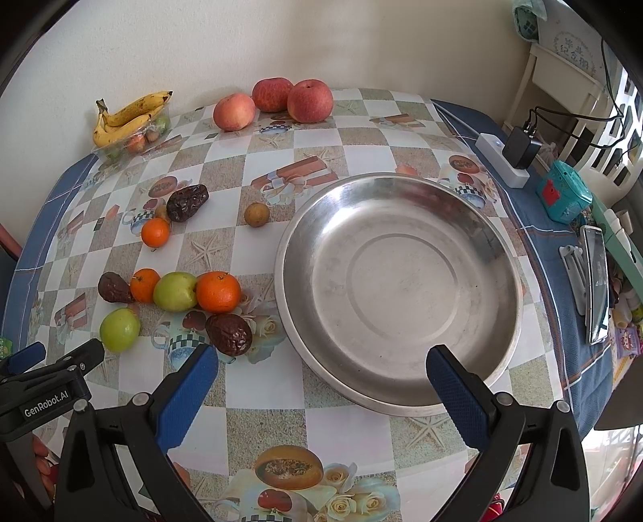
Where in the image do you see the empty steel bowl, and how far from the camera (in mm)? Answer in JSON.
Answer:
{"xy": [398, 281], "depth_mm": 220}

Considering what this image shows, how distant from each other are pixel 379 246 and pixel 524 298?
181 mm

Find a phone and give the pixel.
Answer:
[597,289]

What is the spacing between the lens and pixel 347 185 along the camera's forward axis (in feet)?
0.76

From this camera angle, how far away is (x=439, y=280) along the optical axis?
21.9 centimetres

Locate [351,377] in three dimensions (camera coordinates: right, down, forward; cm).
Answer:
(2.3, 7.4, 16.9)

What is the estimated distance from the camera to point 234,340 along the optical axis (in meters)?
0.17

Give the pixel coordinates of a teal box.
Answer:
[565,197]

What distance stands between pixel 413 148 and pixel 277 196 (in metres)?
0.20

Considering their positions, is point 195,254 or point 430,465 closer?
point 430,465

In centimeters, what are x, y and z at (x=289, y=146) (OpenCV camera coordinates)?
(-4.3, -17.7, 30.2)

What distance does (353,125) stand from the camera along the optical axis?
0.33m

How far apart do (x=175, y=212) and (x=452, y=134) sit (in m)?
0.45

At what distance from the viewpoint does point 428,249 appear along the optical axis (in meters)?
0.23

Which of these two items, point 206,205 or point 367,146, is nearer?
point 206,205

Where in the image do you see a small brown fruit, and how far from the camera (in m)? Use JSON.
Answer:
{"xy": [256, 214], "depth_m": 0.233}

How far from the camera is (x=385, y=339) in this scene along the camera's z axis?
0.20 metres

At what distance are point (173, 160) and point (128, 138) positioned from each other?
0.501 ft

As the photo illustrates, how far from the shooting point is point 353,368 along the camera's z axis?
181 millimetres

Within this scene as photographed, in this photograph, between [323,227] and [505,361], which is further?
[323,227]

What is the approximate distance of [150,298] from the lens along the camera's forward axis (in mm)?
198
